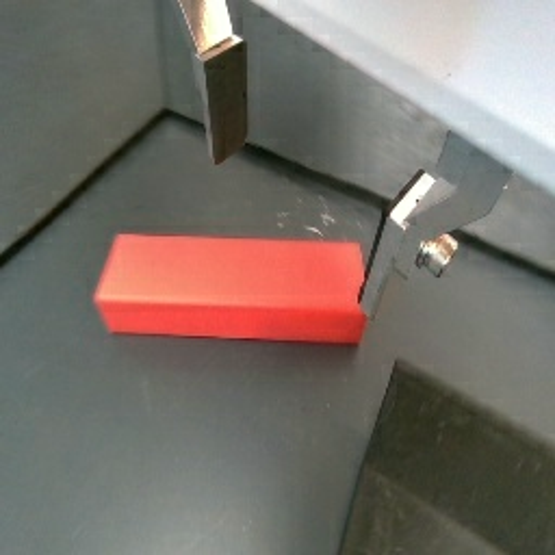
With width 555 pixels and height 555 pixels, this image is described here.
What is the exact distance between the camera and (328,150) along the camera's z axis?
27.1cm

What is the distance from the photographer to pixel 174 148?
304 millimetres

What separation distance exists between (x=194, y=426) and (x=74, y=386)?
7.1 centimetres

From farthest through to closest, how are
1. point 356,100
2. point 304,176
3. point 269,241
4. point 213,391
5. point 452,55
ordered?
point 304,176
point 356,100
point 269,241
point 213,391
point 452,55

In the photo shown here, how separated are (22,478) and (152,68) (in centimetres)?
27.1

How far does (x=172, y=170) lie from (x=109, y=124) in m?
0.06

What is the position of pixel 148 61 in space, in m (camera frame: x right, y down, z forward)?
(-0.115, -0.154, 0.316)

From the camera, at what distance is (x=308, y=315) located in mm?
188

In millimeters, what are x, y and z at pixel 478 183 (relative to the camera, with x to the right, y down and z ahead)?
(57, -20, 92)

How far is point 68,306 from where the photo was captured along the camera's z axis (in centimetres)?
21.5

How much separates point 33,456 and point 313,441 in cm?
14.1

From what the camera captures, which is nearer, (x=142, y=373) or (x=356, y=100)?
(x=142, y=373)

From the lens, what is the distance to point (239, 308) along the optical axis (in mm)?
187

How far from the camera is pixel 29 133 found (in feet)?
0.80

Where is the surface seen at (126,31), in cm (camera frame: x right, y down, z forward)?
(-13.0, -16.8, 30.3)

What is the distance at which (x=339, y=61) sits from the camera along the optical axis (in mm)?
267

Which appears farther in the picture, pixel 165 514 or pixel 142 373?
pixel 142 373

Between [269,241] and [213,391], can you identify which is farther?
[269,241]

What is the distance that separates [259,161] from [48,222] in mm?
169

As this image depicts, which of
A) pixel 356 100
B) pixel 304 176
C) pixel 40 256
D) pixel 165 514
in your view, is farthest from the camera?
pixel 304 176

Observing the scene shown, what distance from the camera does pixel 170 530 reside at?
0.15m

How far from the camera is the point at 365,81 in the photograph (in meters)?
0.26

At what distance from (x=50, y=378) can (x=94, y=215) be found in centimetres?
10.5
